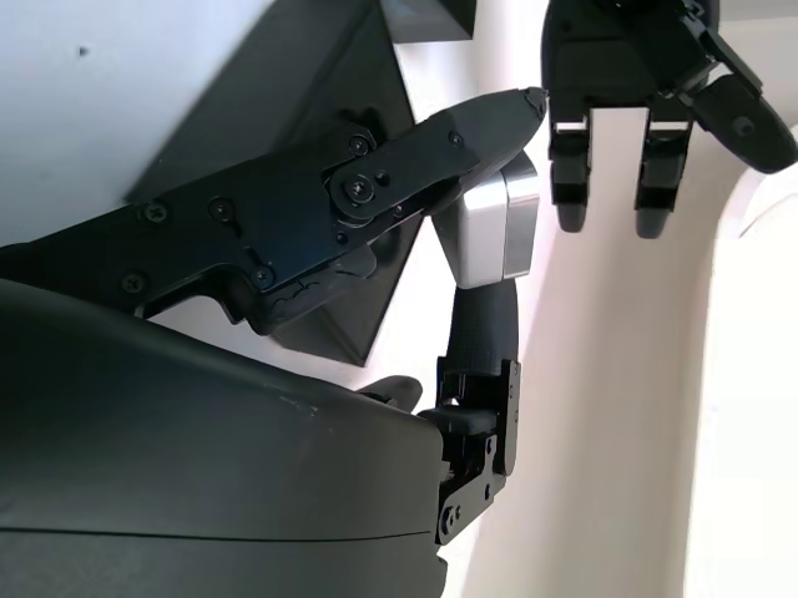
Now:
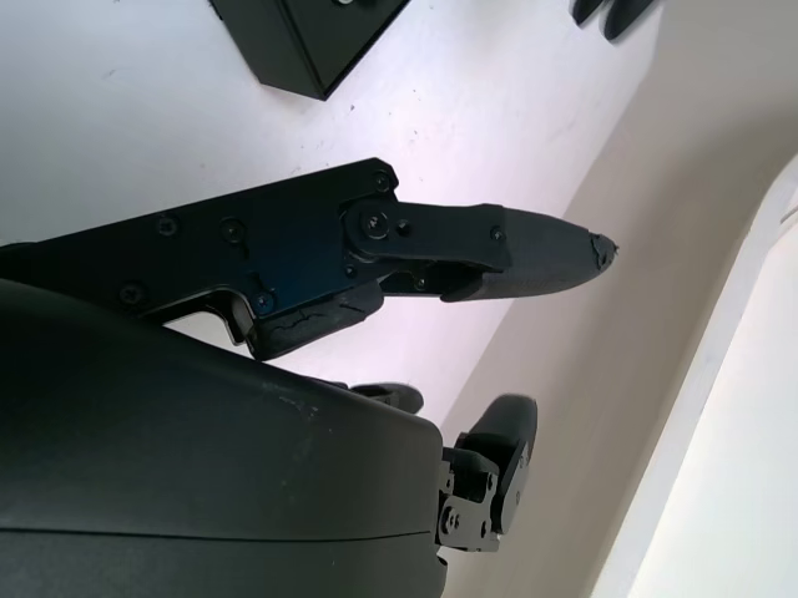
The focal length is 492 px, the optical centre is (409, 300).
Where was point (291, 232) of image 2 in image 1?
on the gripper
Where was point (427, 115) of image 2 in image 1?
[431, 292]
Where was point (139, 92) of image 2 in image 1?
hidden
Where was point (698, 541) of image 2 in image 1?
out of view
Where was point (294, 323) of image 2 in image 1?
on the gripper
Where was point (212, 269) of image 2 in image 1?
on the gripper
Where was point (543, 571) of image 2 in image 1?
out of view
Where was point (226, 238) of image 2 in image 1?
on the gripper
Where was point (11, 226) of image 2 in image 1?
out of view
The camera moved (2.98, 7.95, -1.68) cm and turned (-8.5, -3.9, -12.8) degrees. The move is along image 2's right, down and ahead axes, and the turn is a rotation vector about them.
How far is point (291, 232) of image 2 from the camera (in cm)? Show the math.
Match in image 1: it moves with the camera, so can't triangulate
Estimated depth ≈ 8.2 cm
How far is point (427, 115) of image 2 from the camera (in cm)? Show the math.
Match in image 1: (431, 292)
Lens distortion: small
With the camera's turn undone = (431, 292) rotated by (8.5, 3.9, 12.8) degrees = (474, 228)
Parallax in y = 228 - 115 = 113 px
Pixels from centre = 228 - 300 = -72 px
Depth = (focal length × move down - pixels from centre × move ahead) / parallax = (492 × 7.95 - (-72) × (-1.68)) / 113 = (3911.4 - 120.96) / 113 = 3790.44 / 113 = 33.5 cm
